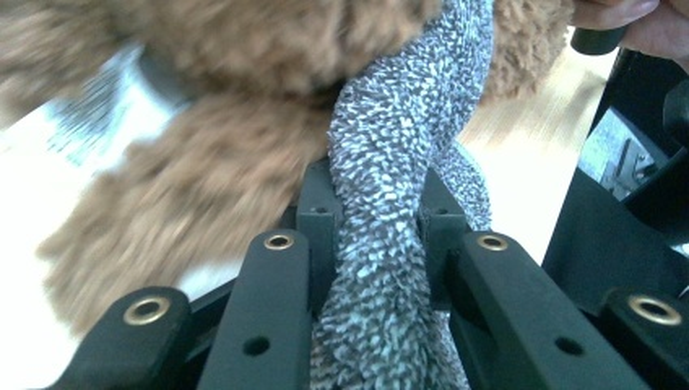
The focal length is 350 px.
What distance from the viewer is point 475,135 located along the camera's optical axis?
0.21 metres

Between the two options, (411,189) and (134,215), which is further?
(134,215)

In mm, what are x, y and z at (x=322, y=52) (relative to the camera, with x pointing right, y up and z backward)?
(-7, 47, -115)

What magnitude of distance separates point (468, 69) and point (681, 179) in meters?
0.38

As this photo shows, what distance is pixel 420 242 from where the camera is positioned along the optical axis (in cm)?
8.3

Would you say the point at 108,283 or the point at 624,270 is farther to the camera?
the point at 624,270

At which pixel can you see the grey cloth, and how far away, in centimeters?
[390, 244], 7.9 centimeters

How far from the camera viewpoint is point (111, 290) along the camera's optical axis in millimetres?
111

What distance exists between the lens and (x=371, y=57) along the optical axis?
0.10 m

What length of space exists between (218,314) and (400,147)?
0.190ft

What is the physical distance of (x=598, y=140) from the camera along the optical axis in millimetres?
1466

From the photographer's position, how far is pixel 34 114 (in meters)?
0.13

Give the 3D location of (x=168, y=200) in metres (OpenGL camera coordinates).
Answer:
(-0.062, -0.002, -0.124)

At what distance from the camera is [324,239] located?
8.2 centimetres

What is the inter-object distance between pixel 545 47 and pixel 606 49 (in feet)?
0.20

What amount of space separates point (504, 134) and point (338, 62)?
15.3 centimetres

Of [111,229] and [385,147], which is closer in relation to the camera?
[385,147]

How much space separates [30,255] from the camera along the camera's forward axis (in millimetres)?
110
